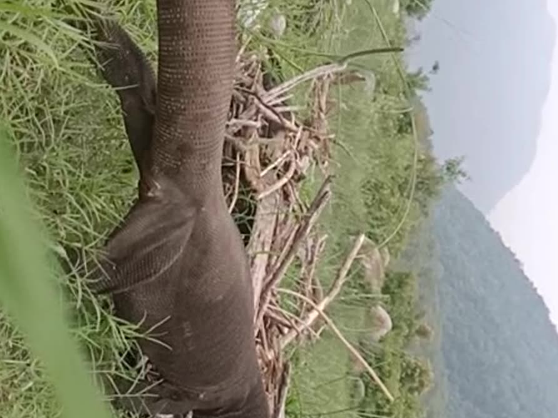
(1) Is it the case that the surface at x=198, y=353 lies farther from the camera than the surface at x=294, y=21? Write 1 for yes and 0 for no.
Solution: 0
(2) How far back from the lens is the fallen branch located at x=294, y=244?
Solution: around 10.5 feet
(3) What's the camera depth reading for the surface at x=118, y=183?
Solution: around 9.3 feet
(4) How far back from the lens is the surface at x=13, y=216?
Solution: around 4.6 feet
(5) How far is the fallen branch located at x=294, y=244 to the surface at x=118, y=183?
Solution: around 1.7 feet
